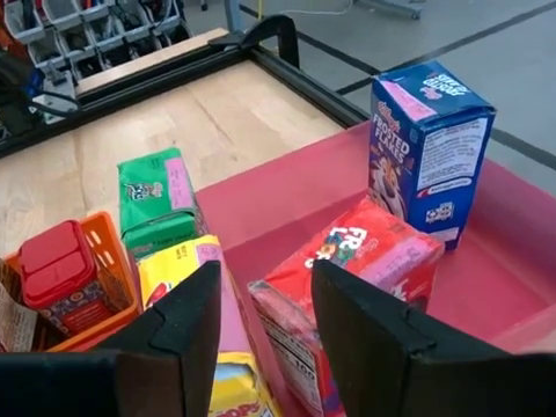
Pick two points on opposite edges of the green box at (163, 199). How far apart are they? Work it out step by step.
Real size ≈ 4.3 cm
Endpoints: (119, 214), (193, 190)
Size in pixels = sqrt((193 - 119)^2 + (214 - 190)^2) = 78 px
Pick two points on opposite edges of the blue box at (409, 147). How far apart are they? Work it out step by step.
Real size ≈ 7.1 cm
Endpoints: (370, 137), (480, 165)
Size in pixels = sqrt((480 - 370)^2 + (165 - 137)^2) = 114 px
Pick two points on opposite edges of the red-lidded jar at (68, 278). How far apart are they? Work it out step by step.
Real size ≈ 4.7 cm
Endpoints: (24, 293), (97, 269)
Size in pixels = sqrt((97 - 24)^2 + (293 - 269)^2) = 77 px
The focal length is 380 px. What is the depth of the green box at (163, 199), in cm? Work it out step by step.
Depth = focal length * real size / size in pixels = 380 * 4.3 / 78 = 20.9 cm
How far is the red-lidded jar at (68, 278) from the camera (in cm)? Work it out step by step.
Depth = focal length * real size / size in pixels = 380 * 4.7 / 77 = 23.2 cm
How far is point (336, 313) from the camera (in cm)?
8.6
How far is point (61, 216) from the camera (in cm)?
42.1
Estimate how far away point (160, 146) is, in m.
0.477
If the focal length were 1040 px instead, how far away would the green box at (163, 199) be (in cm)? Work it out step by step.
Depth = focal length * real size / size in pixels = 1040 * 4.3 / 78 = 57.3 cm
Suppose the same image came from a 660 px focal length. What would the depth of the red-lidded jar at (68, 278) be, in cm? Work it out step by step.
Depth = focal length * real size / size in pixels = 660 * 4.7 / 77 = 40.3 cm
